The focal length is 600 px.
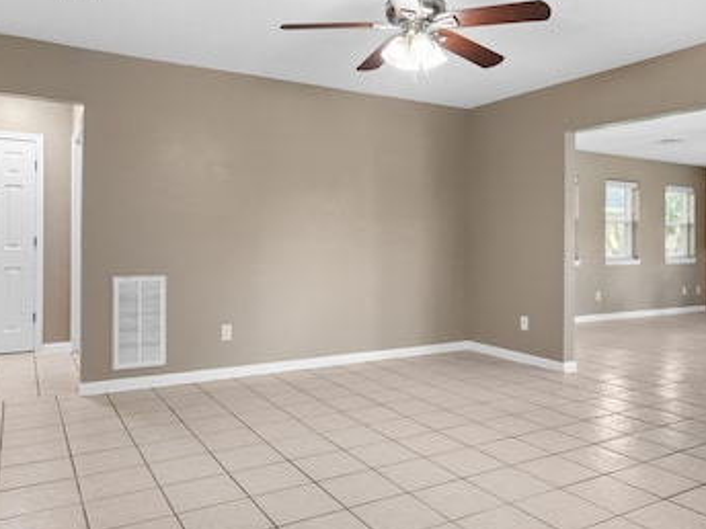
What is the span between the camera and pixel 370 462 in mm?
3159

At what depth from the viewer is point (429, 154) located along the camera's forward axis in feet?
19.7

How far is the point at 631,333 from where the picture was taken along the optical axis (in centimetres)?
758

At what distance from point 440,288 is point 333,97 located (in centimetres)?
219

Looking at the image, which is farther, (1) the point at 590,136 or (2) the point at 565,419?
(1) the point at 590,136

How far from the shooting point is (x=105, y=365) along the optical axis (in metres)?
4.60

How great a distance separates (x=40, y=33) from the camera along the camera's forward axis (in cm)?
417

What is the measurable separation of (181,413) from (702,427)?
3377 millimetres

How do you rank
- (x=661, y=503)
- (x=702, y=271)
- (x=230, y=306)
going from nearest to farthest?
(x=661, y=503) < (x=230, y=306) < (x=702, y=271)

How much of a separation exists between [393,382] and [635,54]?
3.12m

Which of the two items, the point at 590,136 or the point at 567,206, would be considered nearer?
the point at 567,206

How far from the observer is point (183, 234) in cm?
484

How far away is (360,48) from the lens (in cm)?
426

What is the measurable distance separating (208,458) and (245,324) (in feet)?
6.38

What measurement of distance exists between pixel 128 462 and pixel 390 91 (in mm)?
3833

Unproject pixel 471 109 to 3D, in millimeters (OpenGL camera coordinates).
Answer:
(1254, 1635, -6173)

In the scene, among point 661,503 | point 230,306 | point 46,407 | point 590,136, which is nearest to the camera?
point 661,503

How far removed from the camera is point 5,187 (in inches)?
232

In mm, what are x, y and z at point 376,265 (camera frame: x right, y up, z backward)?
(242, -2, -5749)

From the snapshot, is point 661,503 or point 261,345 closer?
point 661,503

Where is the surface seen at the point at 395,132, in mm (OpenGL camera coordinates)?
(424, 1300, -5781)

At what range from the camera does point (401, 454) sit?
3.28 m

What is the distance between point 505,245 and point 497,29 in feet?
8.09
